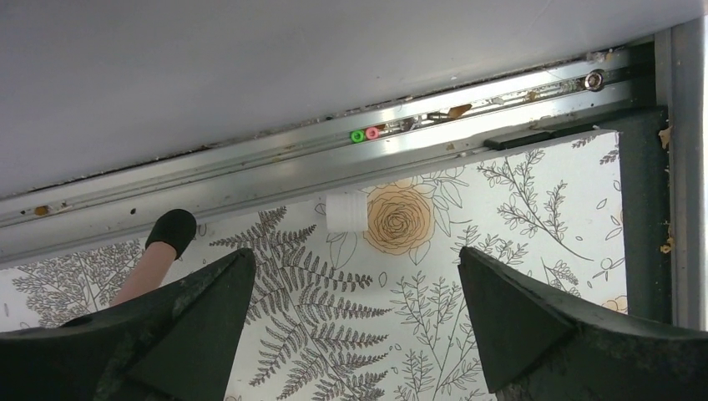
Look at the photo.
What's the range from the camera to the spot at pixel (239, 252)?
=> 0.129 m
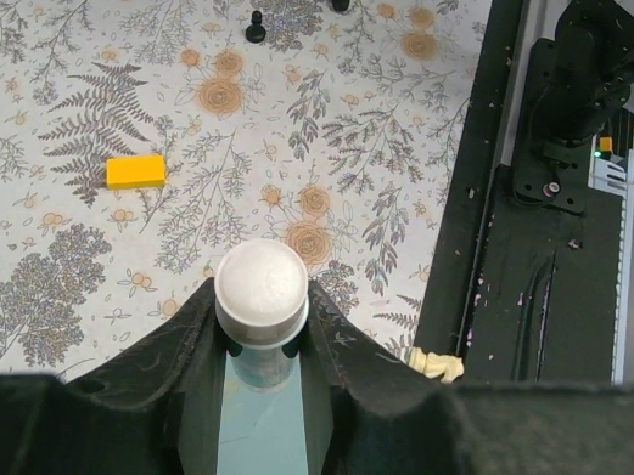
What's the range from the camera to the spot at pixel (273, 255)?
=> 0.099 m
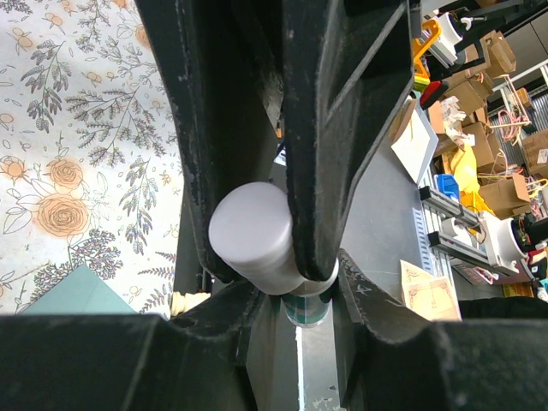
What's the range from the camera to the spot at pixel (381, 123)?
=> 0.105 m
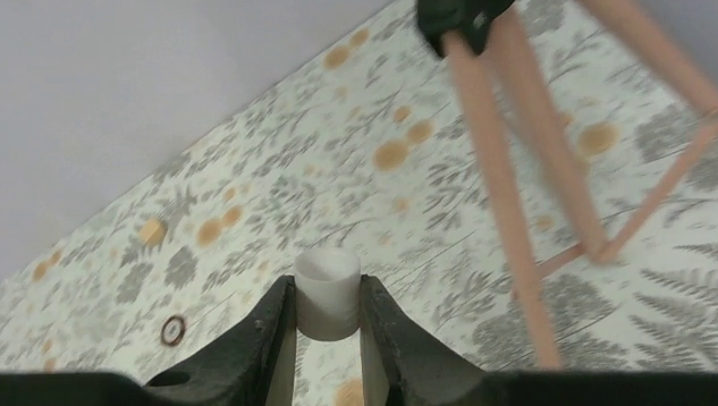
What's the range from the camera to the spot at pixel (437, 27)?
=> 0.170 m
